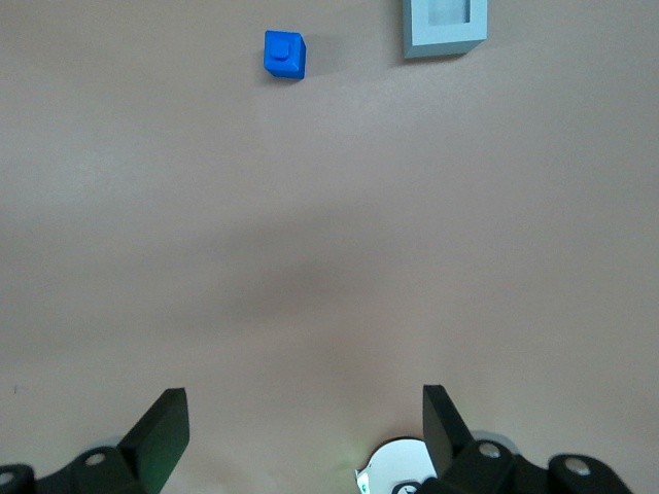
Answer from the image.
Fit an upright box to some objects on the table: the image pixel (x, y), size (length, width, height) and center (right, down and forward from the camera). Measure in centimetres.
blue cube: [284, 53]; [5.5, 5.5, 6.4]; [-6.3, -27.5, 57.1] cm

